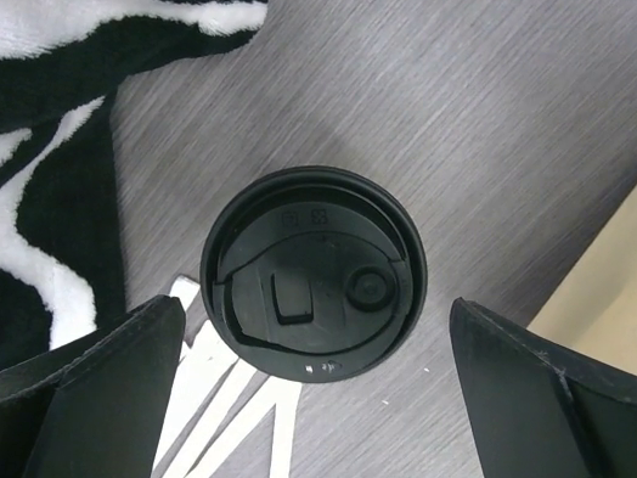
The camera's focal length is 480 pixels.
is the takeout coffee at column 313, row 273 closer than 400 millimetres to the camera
yes
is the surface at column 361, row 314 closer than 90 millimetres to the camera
no
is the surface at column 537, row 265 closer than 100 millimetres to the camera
no
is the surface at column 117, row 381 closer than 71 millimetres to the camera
no
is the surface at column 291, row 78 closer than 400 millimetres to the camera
yes
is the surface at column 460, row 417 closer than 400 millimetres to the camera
yes
